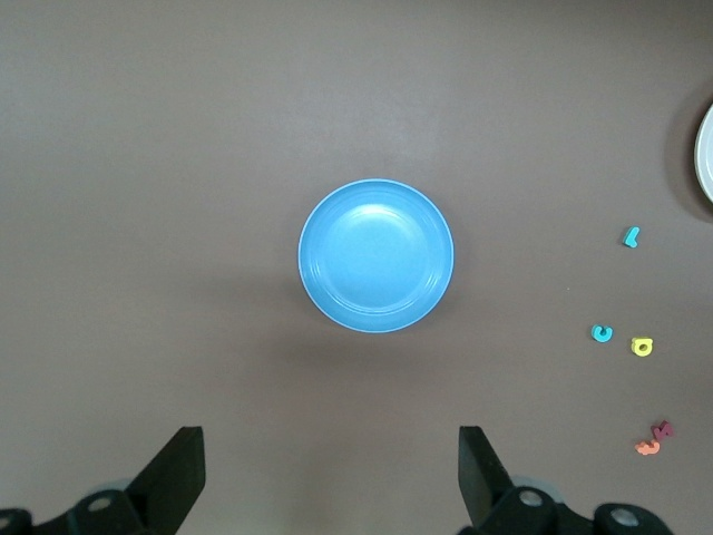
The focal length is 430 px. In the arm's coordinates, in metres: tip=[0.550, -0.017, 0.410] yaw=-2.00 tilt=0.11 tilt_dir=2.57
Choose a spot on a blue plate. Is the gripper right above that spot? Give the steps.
Blue plate: at (374, 255)
Going straight down, the gripper lands at: (357, 258)
Error right in the picture: about 0.023 m
Error up in the picture: about 0.003 m
Picture right, in the arm's axes = (cos(yaw), sin(yaw)) = (cos(-2.00), sin(-2.00)) = (-0.416, -0.909)
Picture up, in the arm's axes = (-sin(yaw), cos(yaw)) = (0.909, -0.416)
Move = error right * picture right + error up * picture up = 0.023 * (-0.416, -0.909) + 0.003 * (0.909, -0.416) = (-0.007, -0.022) m
Target = tip + move = (0.550, -0.017) + (-0.007, -0.022) = (0.543, -0.039) m
Distance to move = sqrt((-0.007)^2 + (-0.022)^2) = 0.023 m
Lined up (within 0.02 m)? 0.023 >= 0.02, so no
